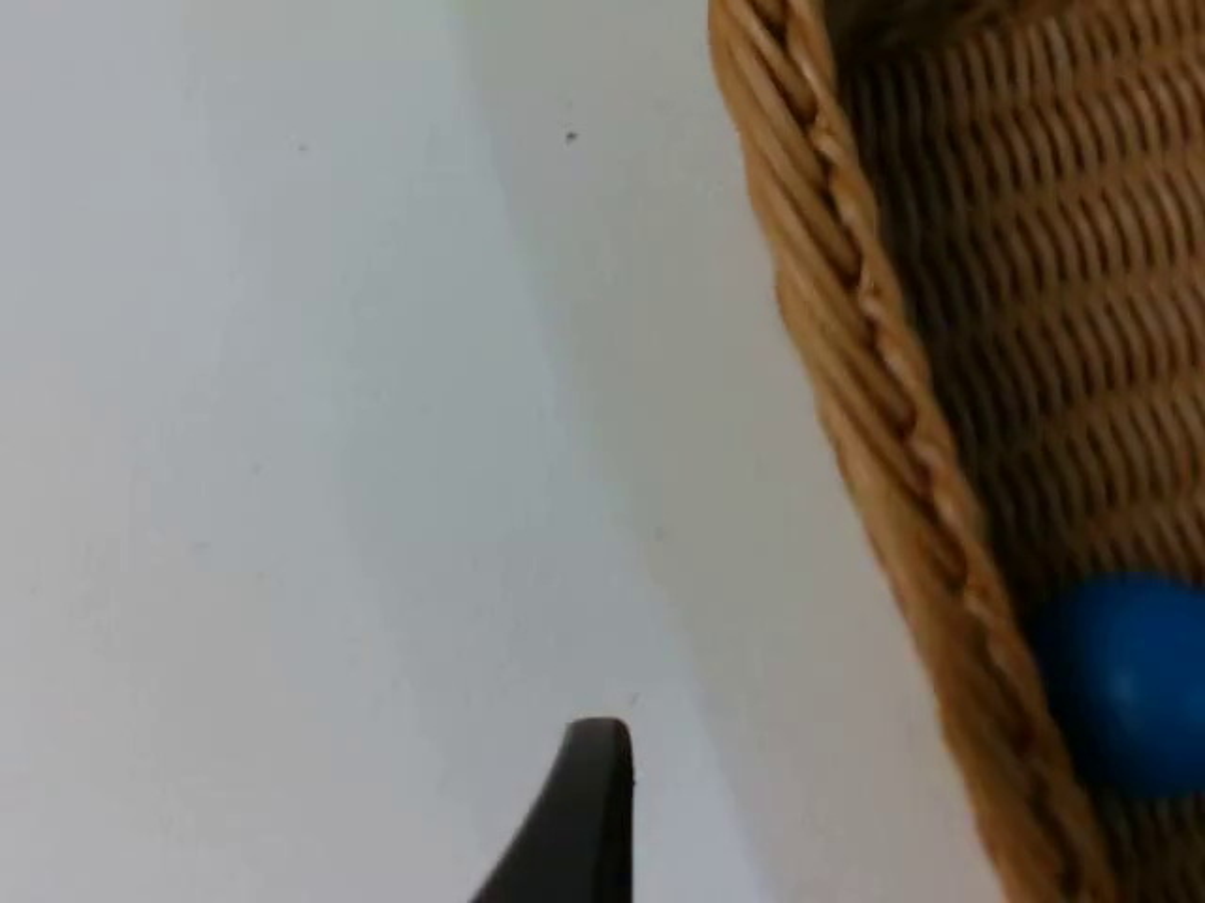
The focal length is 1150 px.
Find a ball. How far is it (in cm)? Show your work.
Location: (1126, 680)
Opposite edges: (1119, 574), (1119, 792)
Span in the image = 792 - 574 = 218 px
Physical span ≈ 3.9 cm
Depth = focal length · physical span / span in the image = 1150 · 3.9 / 218 = 20.6 cm
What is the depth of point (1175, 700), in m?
0.203
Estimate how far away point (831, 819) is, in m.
0.234
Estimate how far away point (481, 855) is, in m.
0.220
